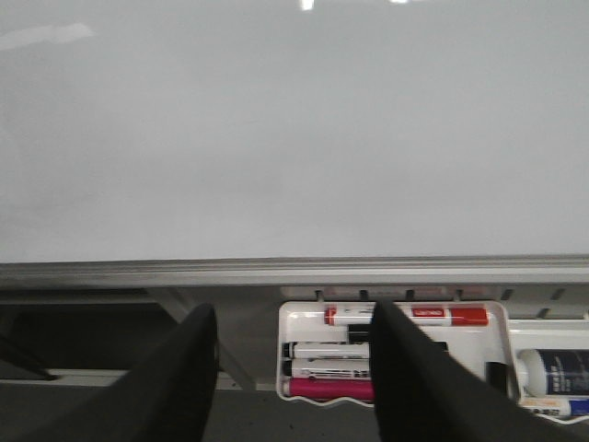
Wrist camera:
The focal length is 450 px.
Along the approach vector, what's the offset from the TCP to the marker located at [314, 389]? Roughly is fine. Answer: 21 centimetres
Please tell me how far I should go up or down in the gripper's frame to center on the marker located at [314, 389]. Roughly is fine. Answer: 21 centimetres down
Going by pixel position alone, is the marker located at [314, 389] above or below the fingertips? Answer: below
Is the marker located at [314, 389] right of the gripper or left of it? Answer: right
